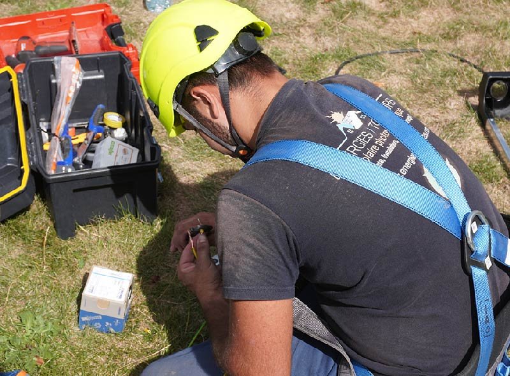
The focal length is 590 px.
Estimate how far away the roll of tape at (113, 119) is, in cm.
417.6
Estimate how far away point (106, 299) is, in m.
3.12
